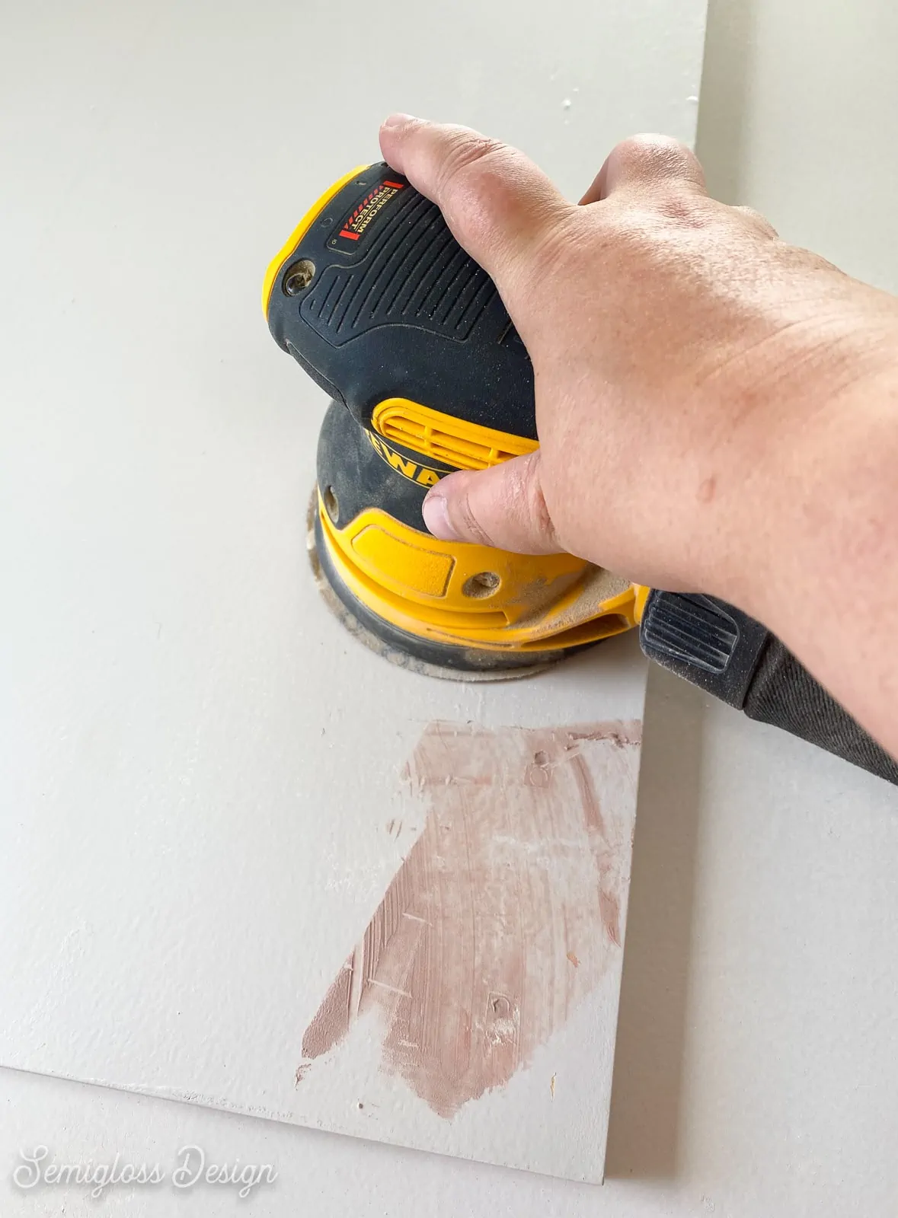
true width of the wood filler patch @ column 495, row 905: 8.2 centimeters.
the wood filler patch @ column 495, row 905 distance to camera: 42.3 centimeters.
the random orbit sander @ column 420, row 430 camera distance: 35.5 centimeters.
